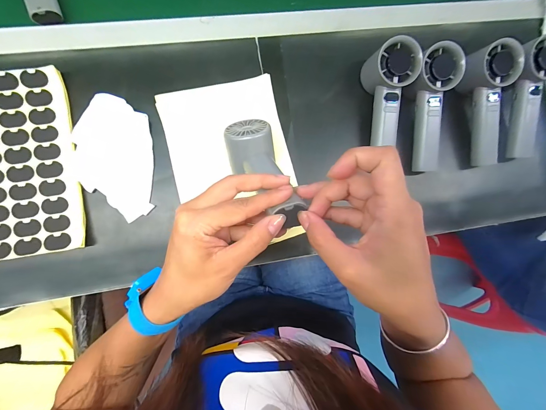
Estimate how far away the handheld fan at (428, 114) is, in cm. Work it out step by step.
Edges: (450, 40), (412, 172)
True size ≈ 18.2 cm
Apparent size = sqrt((450 - 412)^2 + (172 - 40)^2) = 137 px
Focal length ≈ 260 px
Depth = focal length * true size / apparent size = 260 * 18.2 / 137 = 34.5 cm
